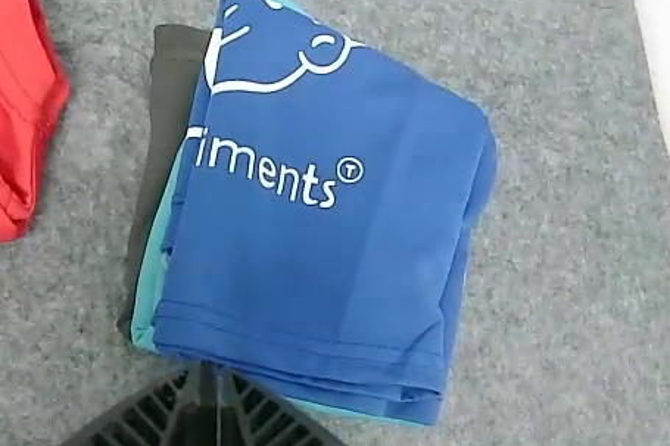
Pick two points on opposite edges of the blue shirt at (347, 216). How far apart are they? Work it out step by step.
True size ≈ 14.0 cm
Endpoints: (174, 166), (468, 252)
Apparent size = √((468 - 174)² + (252 - 166)²) = 306 px
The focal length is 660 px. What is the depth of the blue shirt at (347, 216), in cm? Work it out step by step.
Distance = focal length × true size / apparent size = 660 × 14.0 / 306 = 30.2 cm
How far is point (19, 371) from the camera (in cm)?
28.4
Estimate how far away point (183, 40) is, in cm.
32.7
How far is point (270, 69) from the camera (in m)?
0.289
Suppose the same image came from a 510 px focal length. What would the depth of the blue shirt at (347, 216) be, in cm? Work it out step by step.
Distance = focal length × true size / apparent size = 510 × 14.0 / 306 = 23.3 cm
